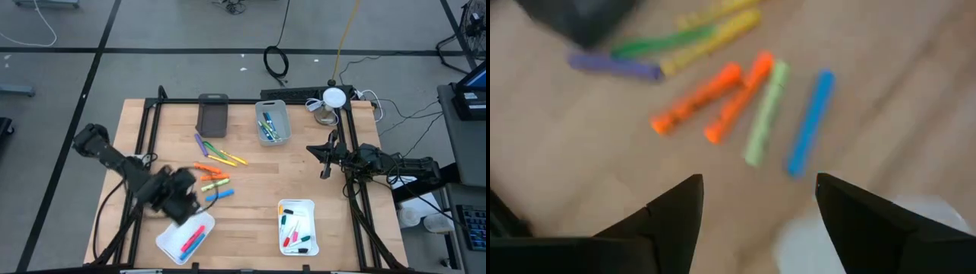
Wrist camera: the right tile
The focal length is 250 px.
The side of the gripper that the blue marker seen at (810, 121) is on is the right.
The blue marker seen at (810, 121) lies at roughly 279mm from the camera.
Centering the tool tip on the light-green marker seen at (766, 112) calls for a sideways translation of 26mm right.
